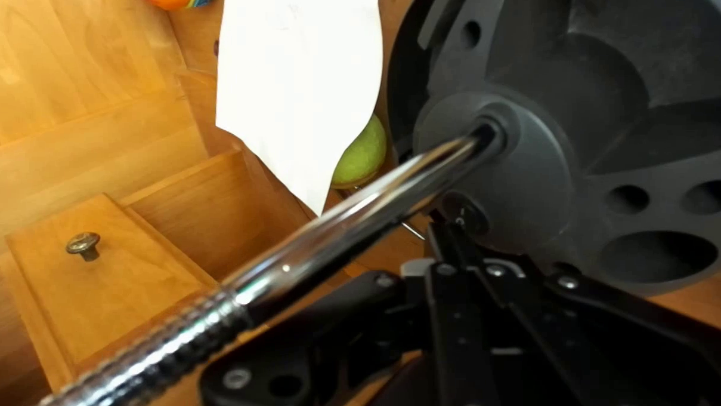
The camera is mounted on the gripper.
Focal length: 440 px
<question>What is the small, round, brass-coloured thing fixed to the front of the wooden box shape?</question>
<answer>A drawer knob</answer>
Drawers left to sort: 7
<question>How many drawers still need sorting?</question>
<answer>7 drawers</answer>
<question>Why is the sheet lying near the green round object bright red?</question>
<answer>It isn't red; the sheet is plain white.</answer>
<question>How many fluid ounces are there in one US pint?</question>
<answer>There are 16 US fluid ounces in one US pint.</answer>
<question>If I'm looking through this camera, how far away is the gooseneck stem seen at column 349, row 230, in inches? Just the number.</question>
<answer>4.4</answer>
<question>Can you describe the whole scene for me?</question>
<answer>A shiny metal stem, ribbed towards one end, runs diagonally across the view into a round dark grey base with several holes in it. Behind it are honey-coloured wooden surfaces and an open drawer, along with a white sheet with curved edges and a green round object. Black gripper parts with screws show along the bottom.</answer>
